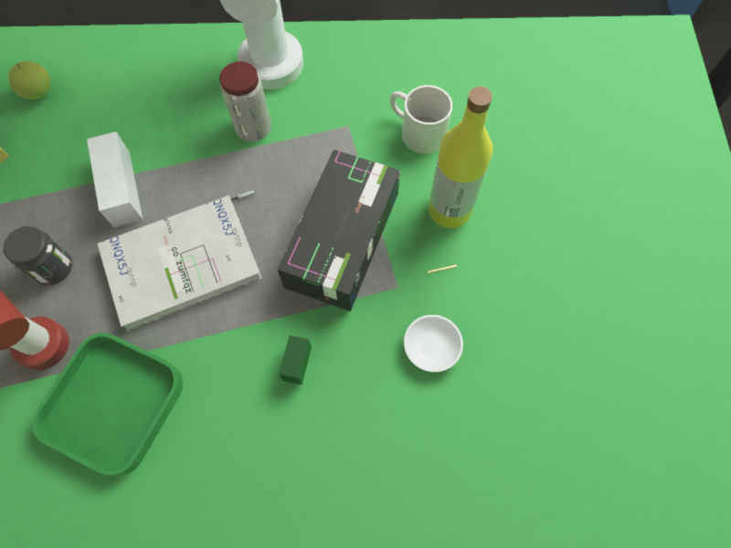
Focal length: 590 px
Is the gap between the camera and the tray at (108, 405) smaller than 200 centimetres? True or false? True.
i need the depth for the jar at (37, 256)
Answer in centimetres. 90.5 centimetres.
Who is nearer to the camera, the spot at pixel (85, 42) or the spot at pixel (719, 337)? The spot at pixel (719, 337).
